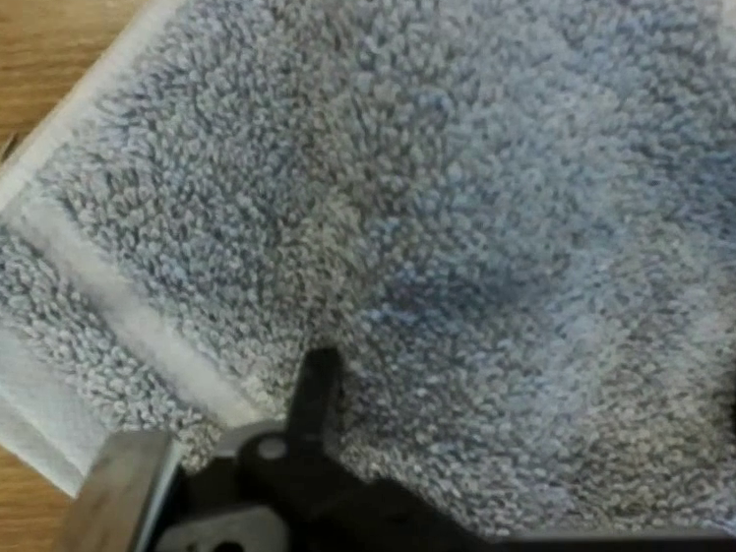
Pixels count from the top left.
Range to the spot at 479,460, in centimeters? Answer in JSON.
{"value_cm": 17.0}
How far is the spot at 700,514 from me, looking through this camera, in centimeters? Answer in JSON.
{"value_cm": 16.8}
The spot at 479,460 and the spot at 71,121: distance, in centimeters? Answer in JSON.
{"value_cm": 11.8}
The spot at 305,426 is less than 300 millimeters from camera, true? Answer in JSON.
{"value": true}
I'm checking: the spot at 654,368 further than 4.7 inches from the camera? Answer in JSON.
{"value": true}
